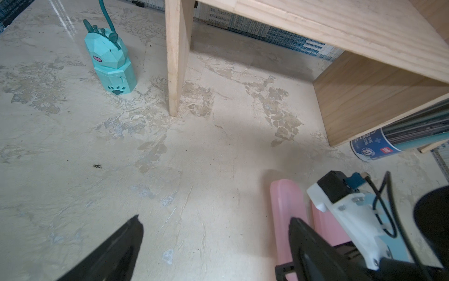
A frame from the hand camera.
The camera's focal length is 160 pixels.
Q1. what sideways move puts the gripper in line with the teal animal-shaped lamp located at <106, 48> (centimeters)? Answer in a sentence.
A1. Measured sideways from the fingers, the position of the teal animal-shaped lamp located at <106, 48> is 16.7 centimeters left.

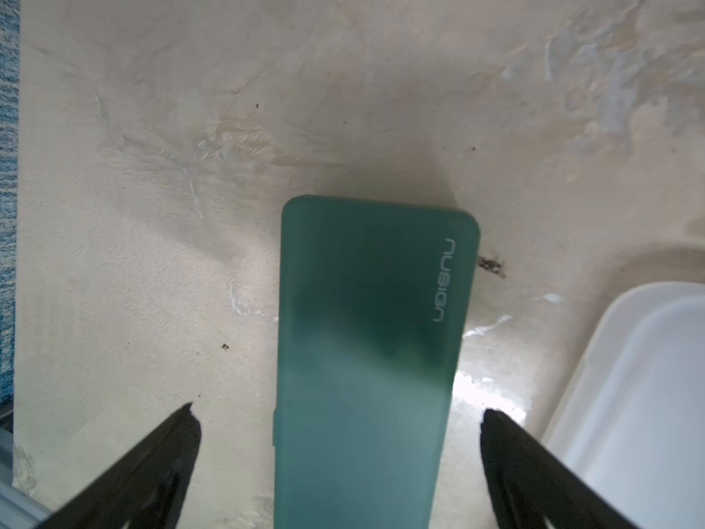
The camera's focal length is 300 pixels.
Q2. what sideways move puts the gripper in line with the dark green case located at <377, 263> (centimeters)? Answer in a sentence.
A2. Measured sideways from the fingers, the position of the dark green case located at <377, 263> is 1.2 centimeters right.

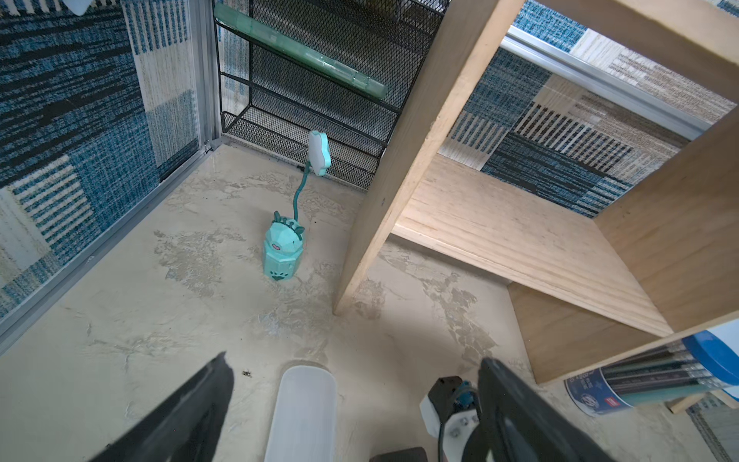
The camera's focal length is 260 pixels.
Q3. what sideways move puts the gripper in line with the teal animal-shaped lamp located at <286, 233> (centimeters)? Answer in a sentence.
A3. Measured sideways from the fingers, the position of the teal animal-shaped lamp located at <286, 233> is 10.4 centimeters left.

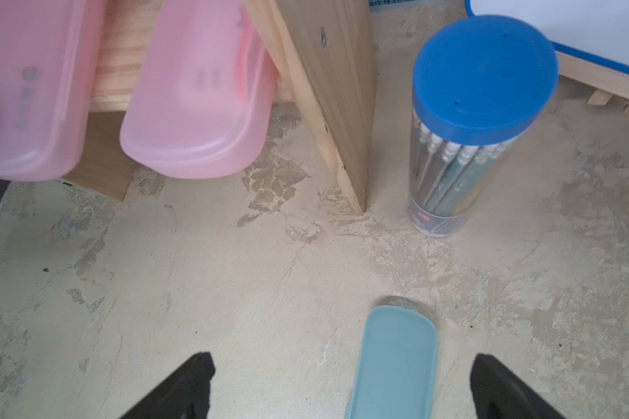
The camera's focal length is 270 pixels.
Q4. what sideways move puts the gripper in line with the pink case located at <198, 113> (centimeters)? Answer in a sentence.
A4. Measured sideways from the fingers, the position of the pink case located at <198, 113> is 7.1 centimeters left.

